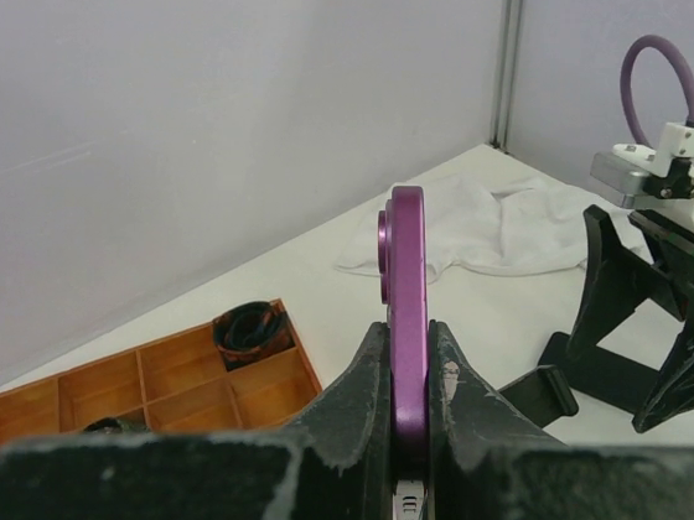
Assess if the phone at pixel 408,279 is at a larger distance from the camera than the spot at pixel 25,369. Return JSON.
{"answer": false}
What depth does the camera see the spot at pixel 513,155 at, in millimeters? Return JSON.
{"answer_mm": 1063}
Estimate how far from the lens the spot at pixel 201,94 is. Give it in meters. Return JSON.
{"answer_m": 0.675}
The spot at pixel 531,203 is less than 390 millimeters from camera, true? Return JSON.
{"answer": false}
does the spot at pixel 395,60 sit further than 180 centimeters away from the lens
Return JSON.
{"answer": false}
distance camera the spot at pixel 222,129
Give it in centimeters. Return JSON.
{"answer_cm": 71.2}
